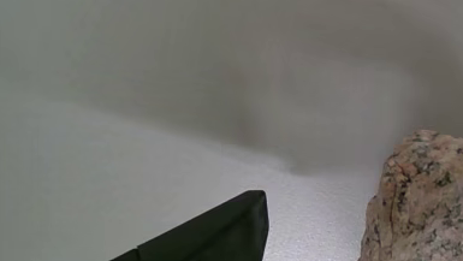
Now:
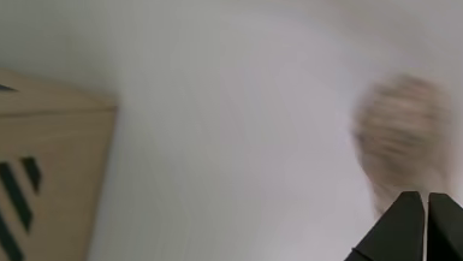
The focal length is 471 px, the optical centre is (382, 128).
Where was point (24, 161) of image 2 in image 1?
out of view
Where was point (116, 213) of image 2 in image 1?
out of view
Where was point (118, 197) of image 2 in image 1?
out of view
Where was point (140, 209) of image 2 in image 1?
out of view
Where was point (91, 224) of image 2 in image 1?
out of view
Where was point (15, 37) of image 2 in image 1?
out of view
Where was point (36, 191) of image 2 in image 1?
out of view
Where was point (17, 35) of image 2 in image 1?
out of view
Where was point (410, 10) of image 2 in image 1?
out of view
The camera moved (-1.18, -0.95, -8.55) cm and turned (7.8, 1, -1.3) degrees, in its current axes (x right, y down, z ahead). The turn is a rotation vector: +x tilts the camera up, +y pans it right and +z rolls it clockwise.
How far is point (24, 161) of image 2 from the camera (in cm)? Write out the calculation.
In image 1: out of view, so can't triangulate
Depth: about 15.8 cm
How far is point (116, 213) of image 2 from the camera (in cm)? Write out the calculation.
In image 1: out of view, so can't triangulate
Depth: about 20.9 cm
